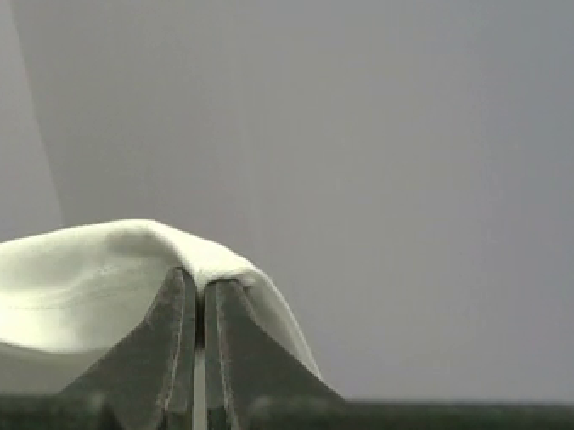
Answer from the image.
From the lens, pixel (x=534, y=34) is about 612 millimetres away.
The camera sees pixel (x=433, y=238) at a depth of 730 millimetres.
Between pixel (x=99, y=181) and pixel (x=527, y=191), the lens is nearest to pixel (x=527, y=191).
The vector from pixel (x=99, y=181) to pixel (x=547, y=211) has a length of 627 millimetres.
